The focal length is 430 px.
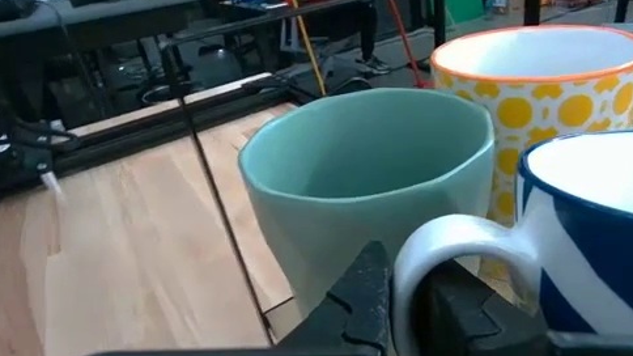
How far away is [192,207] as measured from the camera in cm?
41.8

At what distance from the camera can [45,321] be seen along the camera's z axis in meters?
0.31

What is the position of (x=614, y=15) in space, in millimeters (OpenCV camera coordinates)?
(2456, -1352, 3288)

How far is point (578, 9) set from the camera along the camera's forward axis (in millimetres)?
3535

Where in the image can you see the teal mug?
[370, 194]

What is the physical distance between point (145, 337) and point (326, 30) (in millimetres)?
2892

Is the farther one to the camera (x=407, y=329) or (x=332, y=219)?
(x=332, y=219)

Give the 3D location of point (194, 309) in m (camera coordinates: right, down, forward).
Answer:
(-0.082, 0.090, 0.296)

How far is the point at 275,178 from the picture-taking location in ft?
0.55

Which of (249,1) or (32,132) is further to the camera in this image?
(249,1)

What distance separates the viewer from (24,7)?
0.75 m

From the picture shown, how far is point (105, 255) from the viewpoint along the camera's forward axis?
0.37 m

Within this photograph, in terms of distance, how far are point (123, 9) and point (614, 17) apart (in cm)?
385.3

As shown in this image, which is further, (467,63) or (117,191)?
(117,191)

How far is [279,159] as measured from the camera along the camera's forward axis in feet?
0.56

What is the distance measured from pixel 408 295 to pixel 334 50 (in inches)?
136.74

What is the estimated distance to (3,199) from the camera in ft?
1.66
